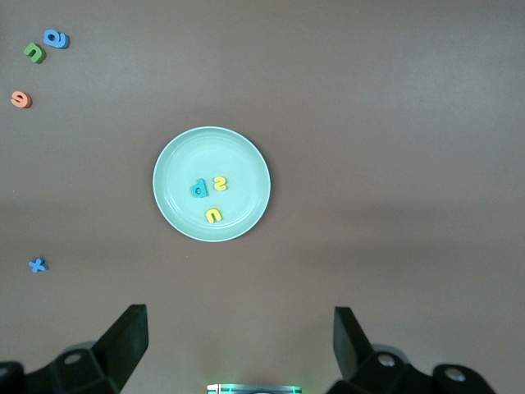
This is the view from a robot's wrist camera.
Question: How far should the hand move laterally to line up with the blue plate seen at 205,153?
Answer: 8.6 centimetres to the left, roughly.

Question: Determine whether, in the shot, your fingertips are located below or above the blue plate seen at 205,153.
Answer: In the shot, the fingertips are below the blue plate seen at 205,153.

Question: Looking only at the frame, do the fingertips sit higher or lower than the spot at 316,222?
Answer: The fingertips are lower in the frame.

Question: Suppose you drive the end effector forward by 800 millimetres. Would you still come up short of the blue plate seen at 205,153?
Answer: no

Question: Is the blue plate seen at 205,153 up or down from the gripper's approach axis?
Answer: Move the gripper up.

